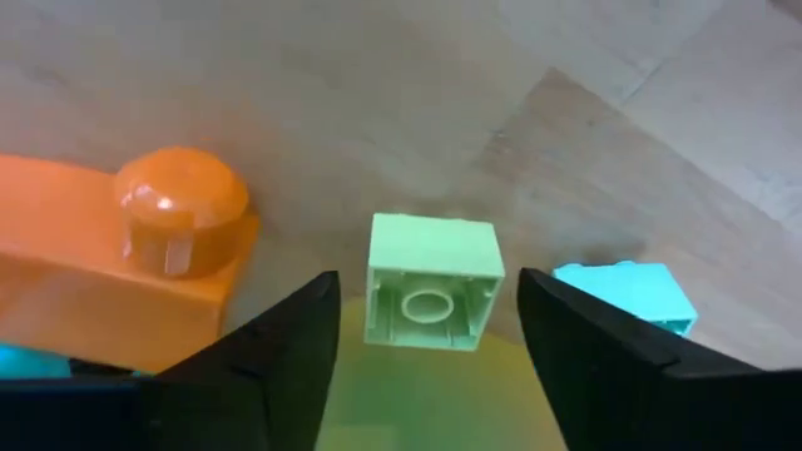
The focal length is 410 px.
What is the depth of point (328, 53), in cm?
8.6
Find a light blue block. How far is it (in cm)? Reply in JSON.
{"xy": [623, 292], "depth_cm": 11.0}
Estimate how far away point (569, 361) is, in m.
0.081
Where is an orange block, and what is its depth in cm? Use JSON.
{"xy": [119, 251], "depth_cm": 8.9}
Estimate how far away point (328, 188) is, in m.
0.108
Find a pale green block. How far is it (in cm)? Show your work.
Pixel: (434, 281)
Edges: (368, 277), (499, 289)
Size in pixels = sqrt((499 - 368)**2 + (289 - 277)**2) = 132 px
Physical size ~ 3.2 cm
Distance from the camera = focal length * physical size / size in pixels = 410 * 3.2 / 132 = 9.9 cm
